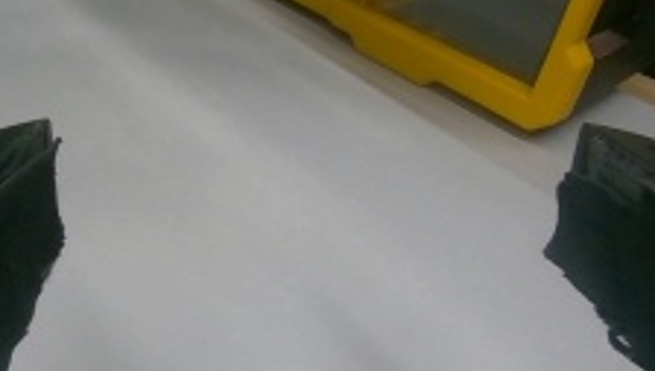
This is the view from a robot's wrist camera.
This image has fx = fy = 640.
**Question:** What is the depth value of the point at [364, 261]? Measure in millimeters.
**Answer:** 252 mm

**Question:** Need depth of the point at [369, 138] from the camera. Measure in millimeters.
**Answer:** 325 mm

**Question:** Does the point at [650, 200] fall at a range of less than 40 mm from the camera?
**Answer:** no

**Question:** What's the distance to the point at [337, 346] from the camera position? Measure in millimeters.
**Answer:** 217 mm

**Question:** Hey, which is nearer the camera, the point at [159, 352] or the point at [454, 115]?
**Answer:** the point at [159, 352]

